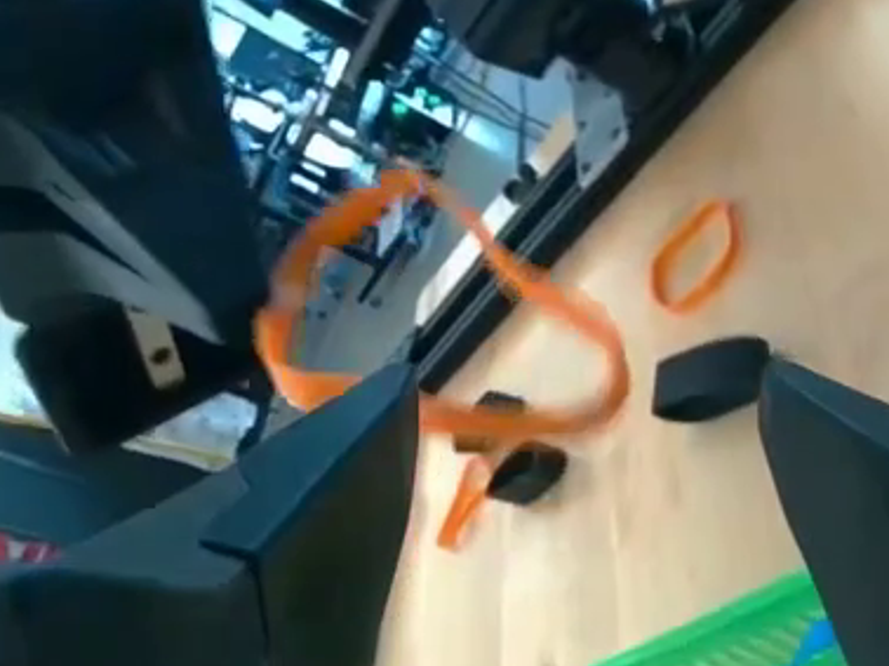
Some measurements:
- gap fingertips the green basket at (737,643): 5.0 inches
